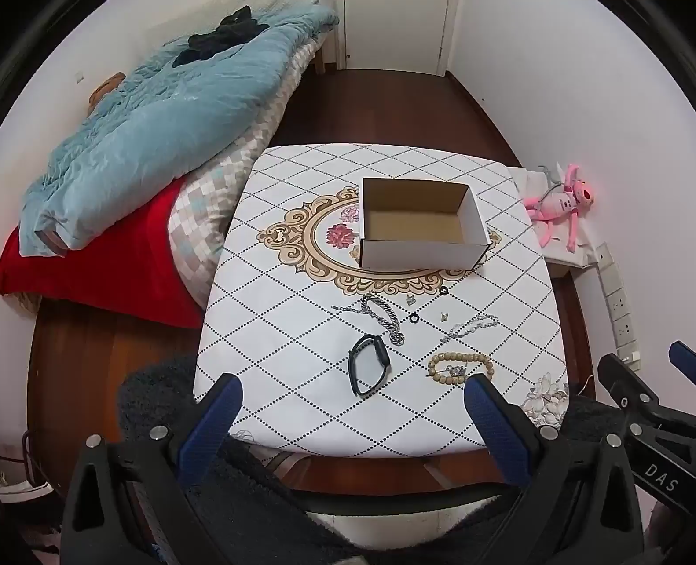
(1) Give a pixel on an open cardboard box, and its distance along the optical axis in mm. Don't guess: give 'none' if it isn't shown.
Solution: <421, 225>, 419 mm
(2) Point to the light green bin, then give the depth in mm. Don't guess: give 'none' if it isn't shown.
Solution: none
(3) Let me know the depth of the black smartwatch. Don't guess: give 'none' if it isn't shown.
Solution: Around 326 mm.
